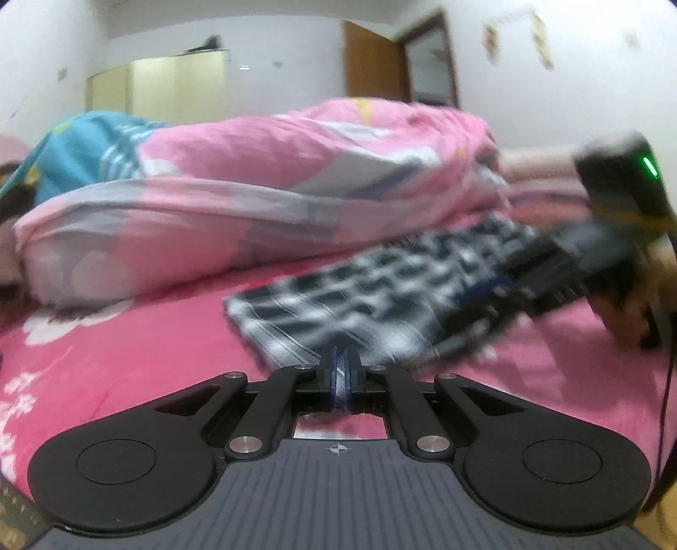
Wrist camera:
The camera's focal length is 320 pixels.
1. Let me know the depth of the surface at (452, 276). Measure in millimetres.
The depth is 374 mm.
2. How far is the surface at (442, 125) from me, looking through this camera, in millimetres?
It's about 787 mm away.
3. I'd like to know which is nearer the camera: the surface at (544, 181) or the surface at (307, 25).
Pretty sure it's the surface at (544, 181).
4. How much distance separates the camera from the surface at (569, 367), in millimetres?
Close to 184 mm.
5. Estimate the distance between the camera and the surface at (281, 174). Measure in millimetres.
The depth is 448 mm.
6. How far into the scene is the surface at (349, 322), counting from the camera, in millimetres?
Somewhere near 254 mm.
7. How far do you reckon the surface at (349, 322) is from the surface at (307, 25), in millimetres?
~2992 mm
